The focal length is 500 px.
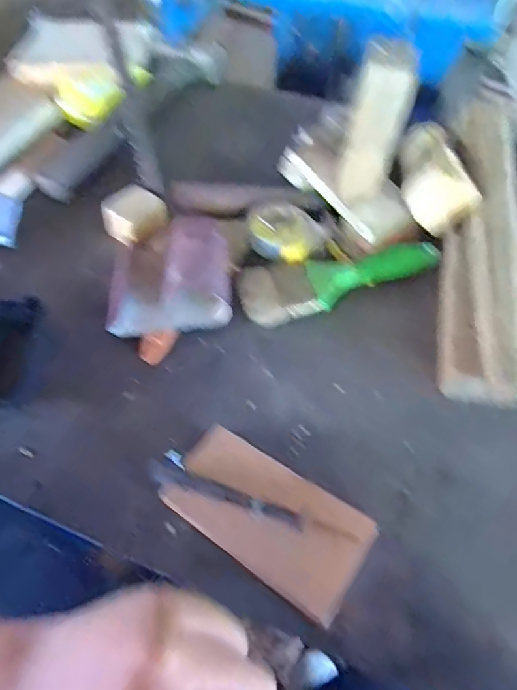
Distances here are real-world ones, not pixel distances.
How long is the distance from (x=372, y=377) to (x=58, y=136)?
1.579 ft

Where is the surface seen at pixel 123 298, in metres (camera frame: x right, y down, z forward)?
(-0.117, -0.040, 0.437)

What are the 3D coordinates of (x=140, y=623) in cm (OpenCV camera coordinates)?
(-4.3, 10.2, 18.4)

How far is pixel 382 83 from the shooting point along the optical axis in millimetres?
416

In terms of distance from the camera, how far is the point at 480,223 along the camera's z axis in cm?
44.9

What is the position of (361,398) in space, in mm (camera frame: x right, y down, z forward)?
(86, 45, 417)

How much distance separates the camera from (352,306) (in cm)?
47.1

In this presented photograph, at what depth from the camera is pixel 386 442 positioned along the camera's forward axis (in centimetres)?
39.6

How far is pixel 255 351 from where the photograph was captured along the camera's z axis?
0.437 m

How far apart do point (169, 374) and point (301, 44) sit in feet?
2.383

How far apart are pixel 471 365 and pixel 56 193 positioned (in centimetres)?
46.7

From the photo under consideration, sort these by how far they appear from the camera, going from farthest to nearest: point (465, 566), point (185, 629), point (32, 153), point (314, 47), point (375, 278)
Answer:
point (314, 47), point (32, 153), point (375, 278), point (465, 566), point (185, 629)

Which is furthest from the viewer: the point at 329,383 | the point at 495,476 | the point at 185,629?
the point at 329,383

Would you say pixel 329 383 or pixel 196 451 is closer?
pixel 196 451

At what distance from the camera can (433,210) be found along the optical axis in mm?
475

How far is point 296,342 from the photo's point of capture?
444 millimetres

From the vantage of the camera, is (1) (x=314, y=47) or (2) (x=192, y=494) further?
(1) (x=314, y=47)

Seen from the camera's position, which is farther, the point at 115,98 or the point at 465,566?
the point at 115,98

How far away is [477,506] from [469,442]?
2.00 inches

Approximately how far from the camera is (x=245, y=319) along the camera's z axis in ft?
1.483

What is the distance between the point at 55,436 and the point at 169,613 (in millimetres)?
239

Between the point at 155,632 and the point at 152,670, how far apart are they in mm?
14

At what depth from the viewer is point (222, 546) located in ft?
1.061
